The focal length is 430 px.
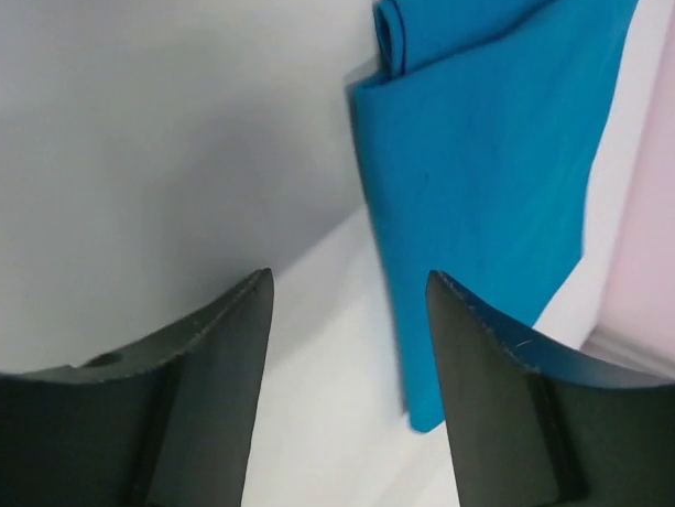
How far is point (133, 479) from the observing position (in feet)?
0.199

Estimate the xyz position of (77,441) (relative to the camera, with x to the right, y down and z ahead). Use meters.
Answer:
(-0.029, 0.021, 0.048)

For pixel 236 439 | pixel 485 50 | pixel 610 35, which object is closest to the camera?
pixel 236 439

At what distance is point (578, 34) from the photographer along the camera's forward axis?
22.1cm

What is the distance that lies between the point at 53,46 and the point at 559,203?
291 millimetres

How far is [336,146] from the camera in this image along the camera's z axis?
0.507 feet

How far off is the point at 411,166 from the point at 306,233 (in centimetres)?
4.9

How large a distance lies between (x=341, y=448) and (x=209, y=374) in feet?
0.541

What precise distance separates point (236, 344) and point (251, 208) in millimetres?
49

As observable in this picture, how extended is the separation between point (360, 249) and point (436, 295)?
57mm

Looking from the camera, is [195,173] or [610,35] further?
[610,35]

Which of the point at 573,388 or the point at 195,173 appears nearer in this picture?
the point at 573,388

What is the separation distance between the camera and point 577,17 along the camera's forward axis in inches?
8.44

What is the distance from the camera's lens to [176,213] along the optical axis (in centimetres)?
12.1

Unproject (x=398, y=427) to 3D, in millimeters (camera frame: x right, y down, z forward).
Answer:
(38, 110, 269)

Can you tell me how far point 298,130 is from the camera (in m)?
0.141

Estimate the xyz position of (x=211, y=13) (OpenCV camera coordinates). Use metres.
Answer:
(-0.032, -0.061, 0.110)

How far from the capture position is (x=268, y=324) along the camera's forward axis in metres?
0.138

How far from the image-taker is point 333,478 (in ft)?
0.763

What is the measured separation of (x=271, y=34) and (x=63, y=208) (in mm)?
72

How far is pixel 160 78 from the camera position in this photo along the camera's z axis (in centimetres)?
10.7

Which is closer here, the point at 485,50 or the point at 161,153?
the point at 161,153

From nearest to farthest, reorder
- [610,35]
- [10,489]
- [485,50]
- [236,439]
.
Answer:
[10,489]
[236,439]
[485,50]
[610,35]
